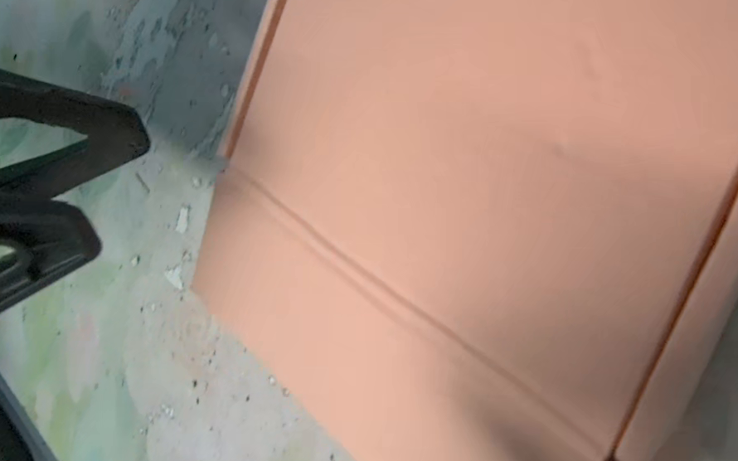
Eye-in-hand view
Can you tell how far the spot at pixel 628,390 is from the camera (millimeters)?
98 mm.
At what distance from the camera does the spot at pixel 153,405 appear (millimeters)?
299 mm from the camera.
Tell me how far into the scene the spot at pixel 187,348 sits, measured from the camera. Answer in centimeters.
Close to 28.4 cm.
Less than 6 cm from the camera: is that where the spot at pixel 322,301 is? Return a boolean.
false
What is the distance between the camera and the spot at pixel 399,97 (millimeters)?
That's 141 mm.
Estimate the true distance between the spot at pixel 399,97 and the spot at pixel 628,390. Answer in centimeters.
They're about 8.3 cm apart.
